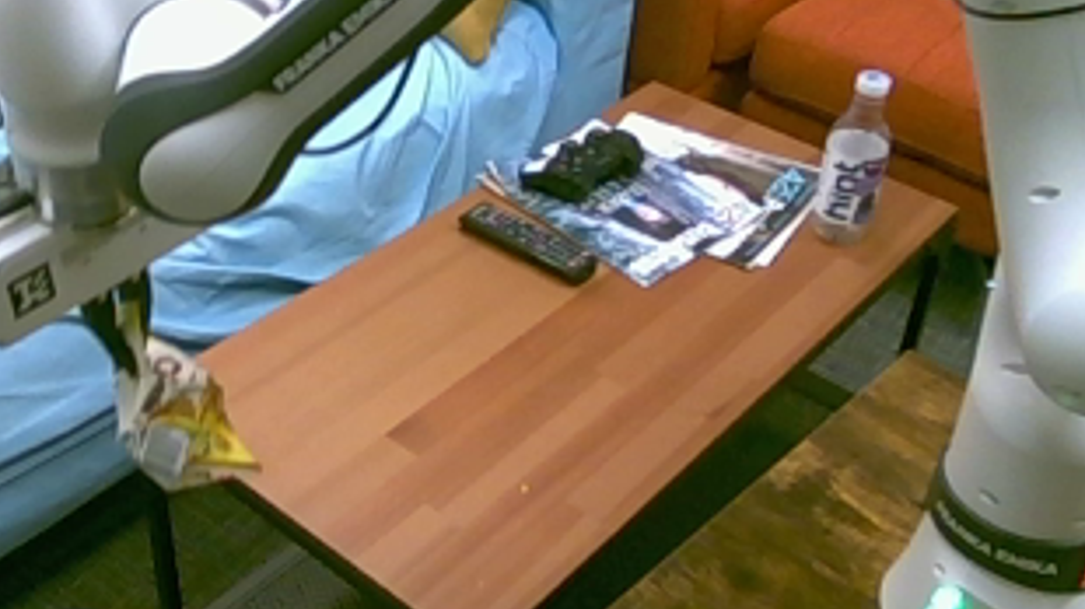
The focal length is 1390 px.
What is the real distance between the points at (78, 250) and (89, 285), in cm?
3.0
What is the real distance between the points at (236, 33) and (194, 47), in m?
0.032
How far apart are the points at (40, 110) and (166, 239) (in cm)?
16.9
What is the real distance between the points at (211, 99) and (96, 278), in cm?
24.7
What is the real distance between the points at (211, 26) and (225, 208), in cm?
10.4
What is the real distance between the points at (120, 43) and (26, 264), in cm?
16.4
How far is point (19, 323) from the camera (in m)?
0.895
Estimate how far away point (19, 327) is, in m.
0.897
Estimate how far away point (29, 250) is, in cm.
87.0
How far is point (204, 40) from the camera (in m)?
0.764
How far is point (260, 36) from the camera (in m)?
0.723
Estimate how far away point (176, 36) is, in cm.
76.7
